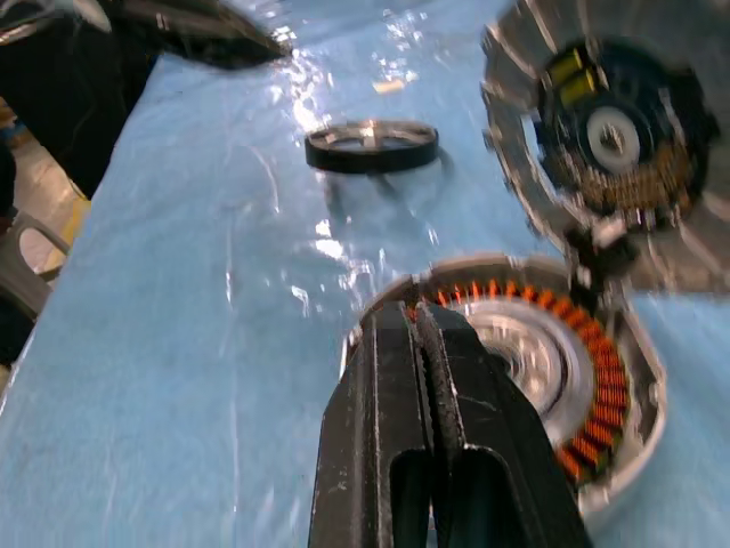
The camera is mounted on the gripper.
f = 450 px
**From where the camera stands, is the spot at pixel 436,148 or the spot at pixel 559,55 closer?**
spot at pixel 559,55

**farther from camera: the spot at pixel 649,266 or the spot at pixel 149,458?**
spot at pixel 149,458

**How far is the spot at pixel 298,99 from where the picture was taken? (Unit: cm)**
39.0

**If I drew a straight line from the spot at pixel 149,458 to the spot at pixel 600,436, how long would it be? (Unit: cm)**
15.3

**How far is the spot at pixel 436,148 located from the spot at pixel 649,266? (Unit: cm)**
16.5

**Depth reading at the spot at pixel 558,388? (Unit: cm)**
12.6

